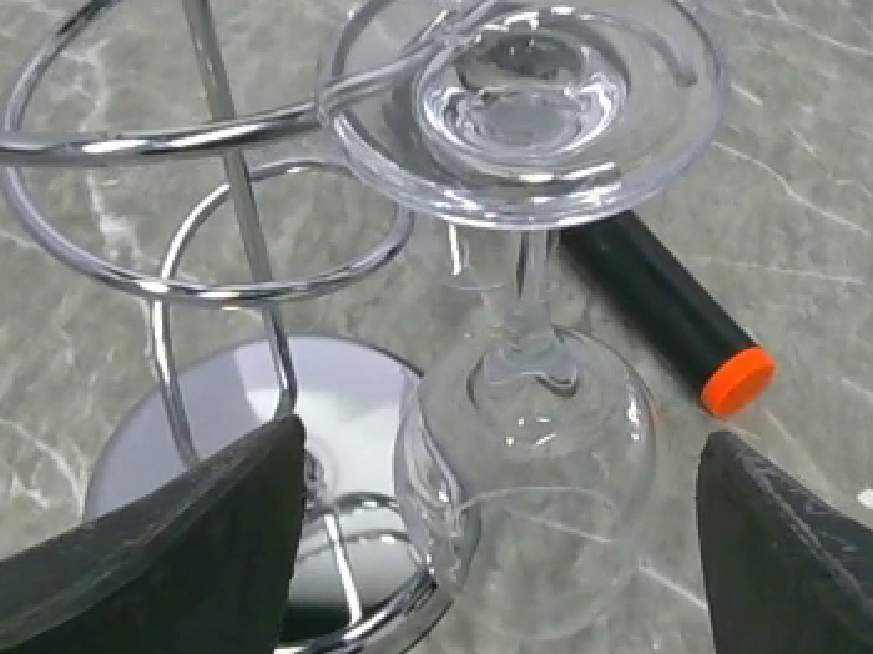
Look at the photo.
does the tool need to go right to center on the marker
yes

How should I move, left or right, to get my gripper in line with the orange cap? Use a full sentence.
Aligning the TCP with the orange cap requires a shift to the right.

how much further does the gripper need to advance to be level with the marker
No need to be exact. Use a full sentence.
The approach-axis offset between the TCP and the marker is 216 mm.

how far forward along the approach axis is the orange cap relative to the finger tips
No need to be exact. Use a full sentence.
The forward distance from the fingertips along the gripper's pointing direction to the orange cap is 156 mm.

